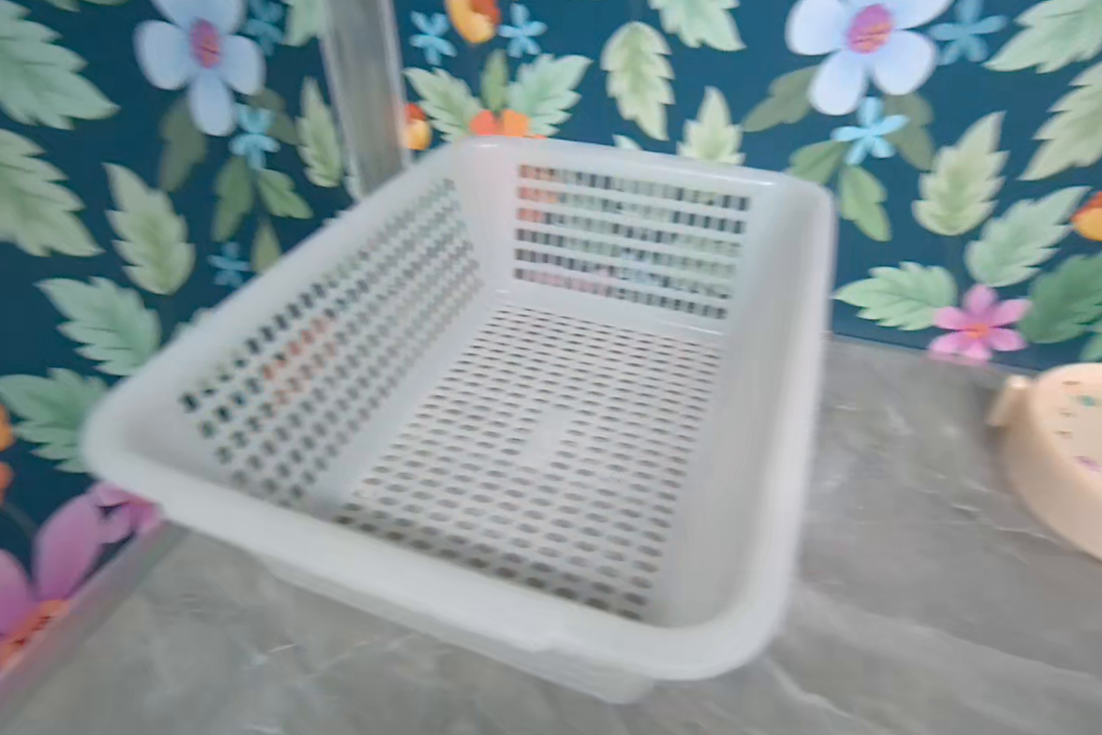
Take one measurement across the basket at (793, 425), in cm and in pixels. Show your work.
Real size ≈ 26.6 cm
Edges: (161, 352), (811, 455)
Size in the image = sqrt((811 - 161)^2 + (455 - 352)^2) = 658 px
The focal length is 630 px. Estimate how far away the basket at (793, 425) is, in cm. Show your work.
Distance from the camera = focal length * real size / size in the image = 630 * 26.6 / 658 = 25.5 cm
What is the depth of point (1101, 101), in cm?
38.0
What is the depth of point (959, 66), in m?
0.394
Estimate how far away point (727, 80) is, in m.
0.442
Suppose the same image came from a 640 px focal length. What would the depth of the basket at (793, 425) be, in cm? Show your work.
Distance from the camera = focal length * real size / size in the image = 640 * 26.6 / 658 = 25.9 cm
